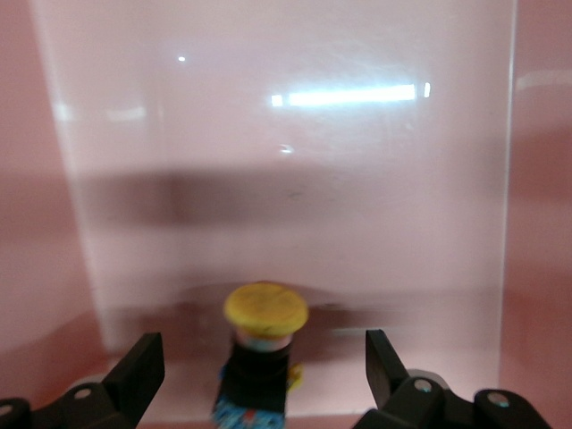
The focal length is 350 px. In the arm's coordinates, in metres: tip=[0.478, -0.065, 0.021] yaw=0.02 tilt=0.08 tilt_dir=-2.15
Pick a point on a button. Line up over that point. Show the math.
Button: pixel (264, 349)
Going straight down, the gripper lands at: (265, 341)
Offset right in the picture ≈ 0.001 m
Offset up in the picture ≈ -0.001 m
Picture right, in the arm's axes = (cos(yaw), sin(yaw)) = (cos(0.02), sin(0.02)) = (1.000, 0.020)
Picture up, in the arm's axes = (-sin(yaw), cos(yaw)) = (-0.020, 1.000)
Move = offset right × picture right + offset up × picture up = 0.001 × (1.000, 0.020) + (-0.001) × (-0.020, 1.000) = (0.001, -0.001) m
New position = tip + move = (0.478, -0.065) + (0.001, -0.001) = (0.479, -0.066) m
Distance to move = √(0.001² + (-0.001)²) = 0.001 m
Lined up to begin with (within 0.02 m)? 0.001 < 0.02, so yes
